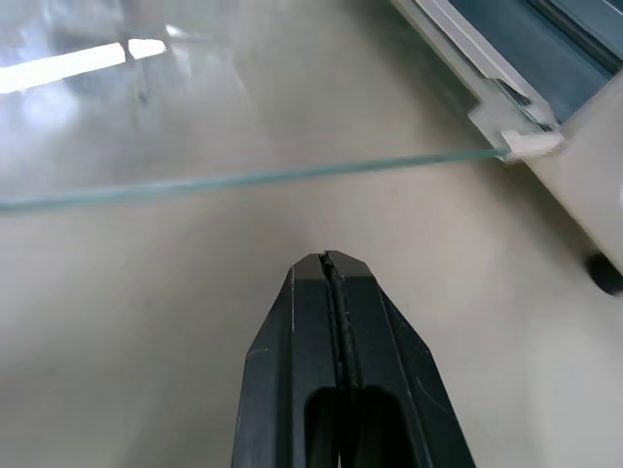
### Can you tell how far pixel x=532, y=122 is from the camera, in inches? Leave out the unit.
5.1

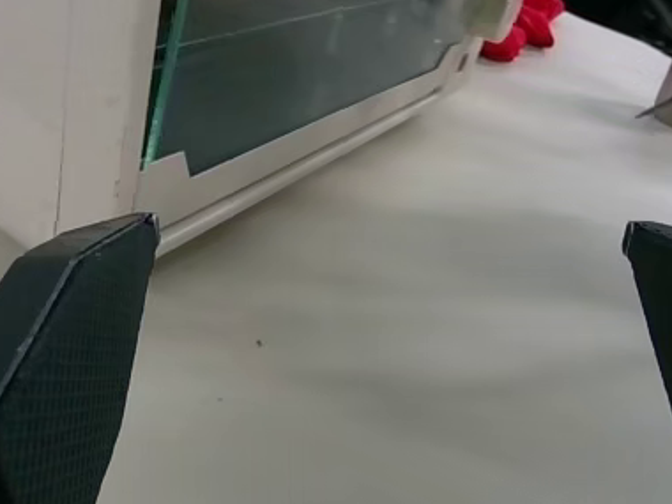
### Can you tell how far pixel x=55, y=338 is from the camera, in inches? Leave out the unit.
2.7

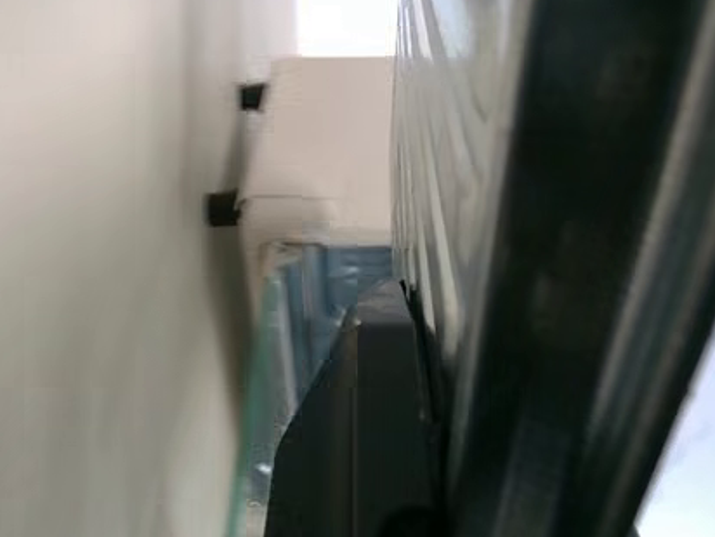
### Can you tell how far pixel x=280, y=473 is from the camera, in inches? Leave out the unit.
2.5

